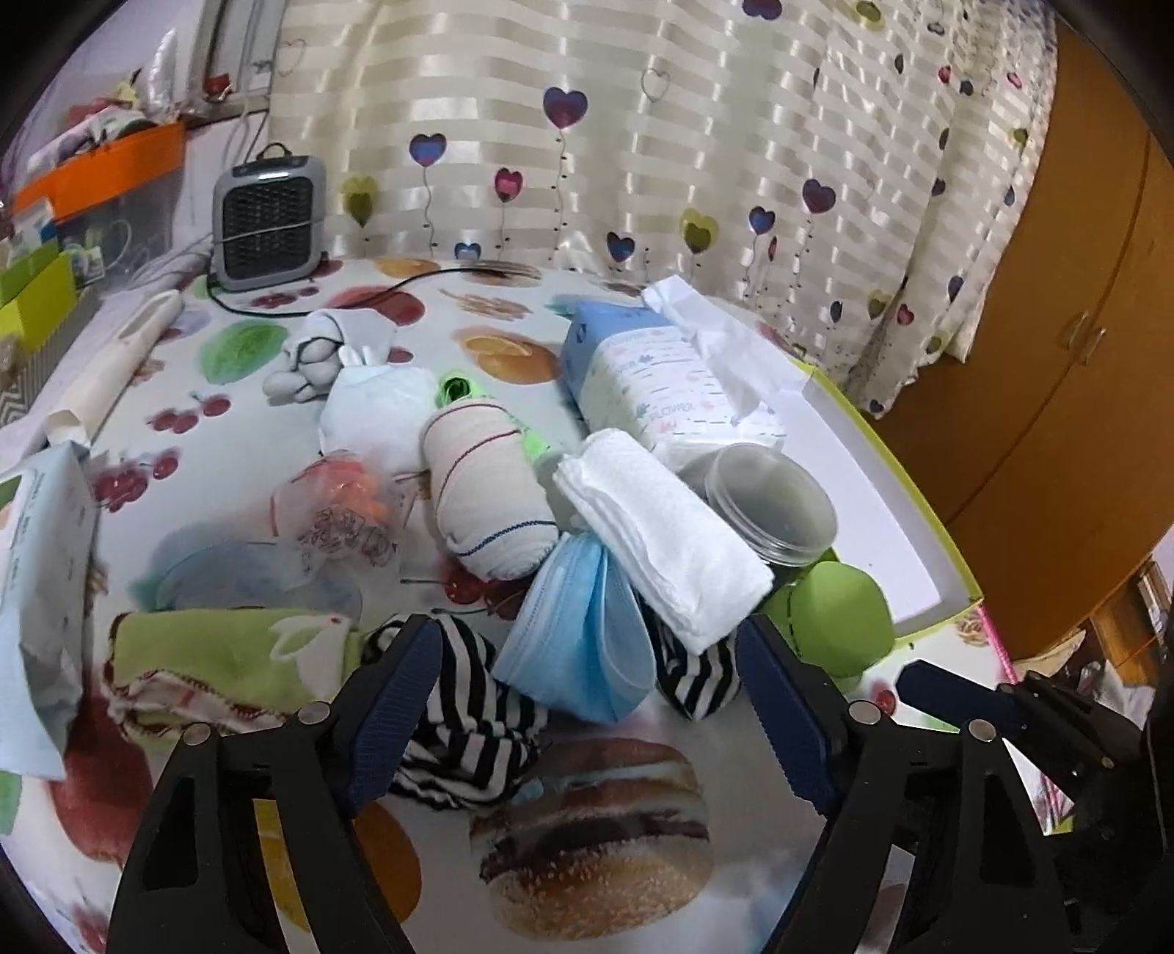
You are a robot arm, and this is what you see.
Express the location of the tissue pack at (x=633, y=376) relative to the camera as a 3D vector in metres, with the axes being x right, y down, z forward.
0.025, -0.064, 0.230
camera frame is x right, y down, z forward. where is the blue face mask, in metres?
-0.003, 0.054, 0.154
